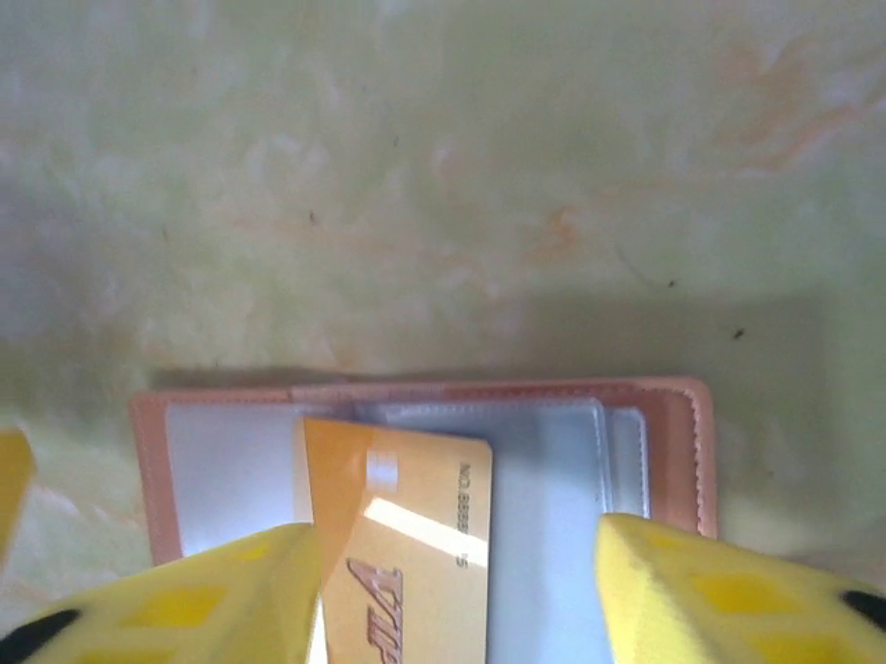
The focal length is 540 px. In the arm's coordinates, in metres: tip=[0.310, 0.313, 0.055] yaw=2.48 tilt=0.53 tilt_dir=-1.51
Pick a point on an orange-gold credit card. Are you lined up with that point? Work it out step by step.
Orange-gold credit card: at (398, 497)
Going straight down, the gripper lands at: (515, 476)
Error right in the picture ≈ -0.030 m
Error up in the picture ≈ -0.007 m
Picture right, in the arm's axes = (cos(yaw), sin(yaw)) = (cos(2.48), sin(2.48)) = (-0.789, 0.614)
Picture up, in the arm's axes = (-sin(yaw), cos(yaw)) = (-0.614, -0.789)
Move = error right · picture right + error up · picture up = -0.030 · (-0.789, 0.614) + (-0.007) · (-0.614, -0.789) = (0.028, -0.013) m
New position = tip + move = (0.310, 0.313) + (0.028, -0.013) = (0.338, 0.300) m
Distance to move = √(0.028² + (-0.013)²) = 0.031 m
Lined up (within 0.02 m)? 0.031 ≥ 0.02, so no
